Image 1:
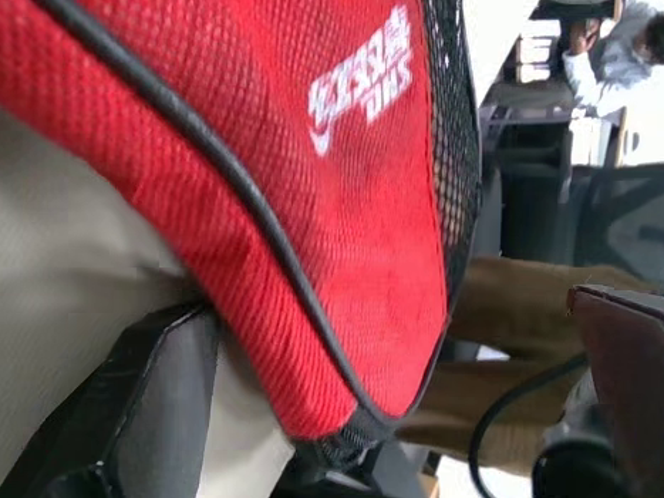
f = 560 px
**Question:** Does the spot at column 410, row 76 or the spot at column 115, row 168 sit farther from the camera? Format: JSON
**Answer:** {"estimate": "spot at column 410, row 76"}

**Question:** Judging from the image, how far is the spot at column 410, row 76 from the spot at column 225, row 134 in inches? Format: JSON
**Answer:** {"estimate_in": 3}

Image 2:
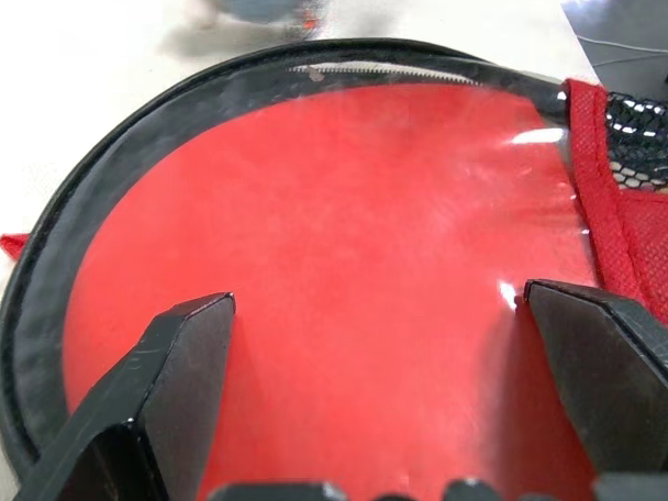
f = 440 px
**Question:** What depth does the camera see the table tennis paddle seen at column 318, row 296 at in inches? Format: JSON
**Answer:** {"estimate_in": 4}

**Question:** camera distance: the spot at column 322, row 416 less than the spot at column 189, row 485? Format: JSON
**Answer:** {"estimate": false}

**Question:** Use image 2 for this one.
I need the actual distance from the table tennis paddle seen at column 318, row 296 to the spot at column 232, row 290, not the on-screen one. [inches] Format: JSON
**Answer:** {"estimate_in": 1}

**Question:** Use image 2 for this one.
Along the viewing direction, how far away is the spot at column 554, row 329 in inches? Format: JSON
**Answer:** {"estimate_in": 4}

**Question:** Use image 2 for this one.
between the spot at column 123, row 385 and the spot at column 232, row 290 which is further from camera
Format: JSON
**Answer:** {"estimate": "spot at column 232, row 290"}

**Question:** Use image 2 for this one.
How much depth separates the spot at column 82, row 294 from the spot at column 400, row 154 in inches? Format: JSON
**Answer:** {"estimate_in": 1}

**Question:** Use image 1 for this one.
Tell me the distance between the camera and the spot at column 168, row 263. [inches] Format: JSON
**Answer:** {"estimate_in": 4}

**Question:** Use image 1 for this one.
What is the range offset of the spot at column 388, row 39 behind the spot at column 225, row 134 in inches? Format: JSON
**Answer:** {"estimate_in": 2}

